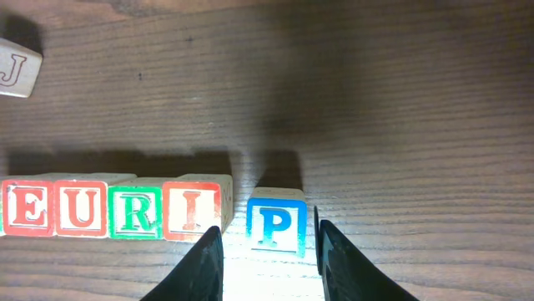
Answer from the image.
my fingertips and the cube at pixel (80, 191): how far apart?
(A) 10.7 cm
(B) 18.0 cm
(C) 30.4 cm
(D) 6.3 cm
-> (A)
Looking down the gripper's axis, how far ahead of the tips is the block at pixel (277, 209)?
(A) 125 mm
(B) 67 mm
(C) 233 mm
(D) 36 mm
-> (D)
